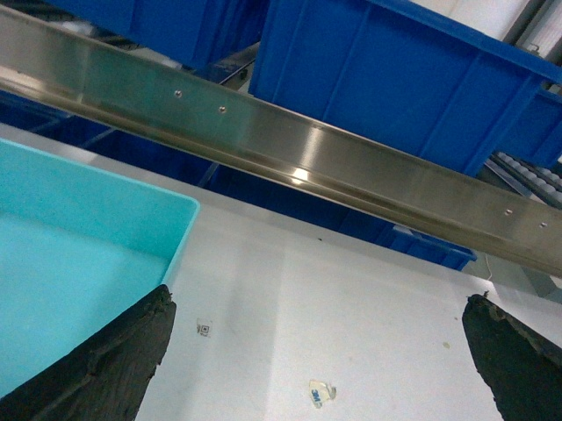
Q: Is the turquoise bin at 92,237 less than 0.87 m from where the fingers end?
A: yes
Q: Vertically, in the gripper's view, how far is the small paper scrap at 322,392 from the jaws' center line, in m? Round it. Count up as positive.
A: -0.27
Q: With 0.3 m more along my pointing direction, would I still be short of the small paper scrap at 322,392?
A: no
